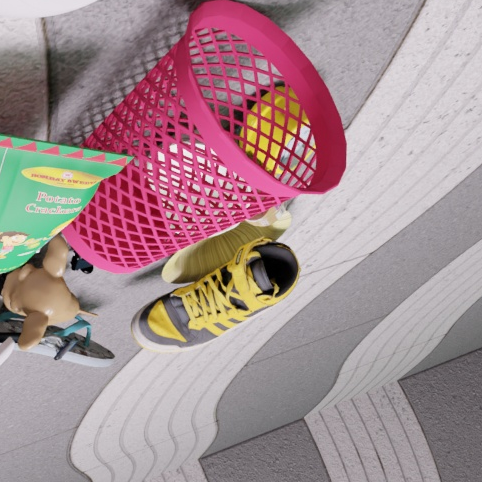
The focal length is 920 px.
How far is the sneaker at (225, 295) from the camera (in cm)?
120.8
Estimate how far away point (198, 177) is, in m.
0.918
